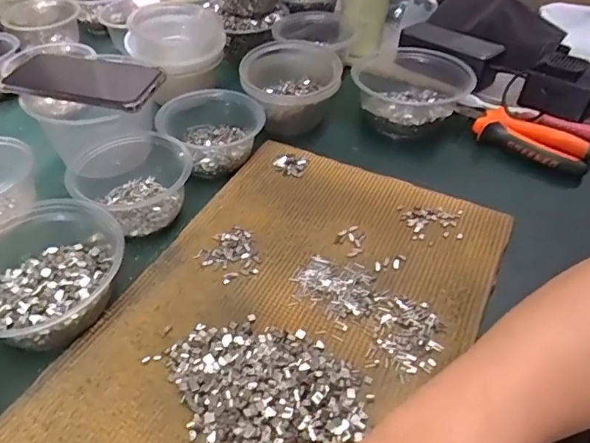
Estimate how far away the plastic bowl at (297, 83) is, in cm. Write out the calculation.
Endpoints: (238, 72), (343, 72)
Real size ≈ 12.6 cm
Size in pixels = 343 − 238 = 105 px
Focal length ≈ 480 px
Distance = focal length × real size ÷ size in pixels = 480 × 12.6 ÷ 105 = 57.6 cm
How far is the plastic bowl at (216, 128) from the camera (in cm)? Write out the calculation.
Endpoints: (154, 121), (265, 121)
Real size ≈ 12.4 cm
Size in pixels = 265 − 154 = 111 px
Distance = focal length × real size ÷ size in pixels = 480 × 12.4 ÷ 111 = 53.6 cm
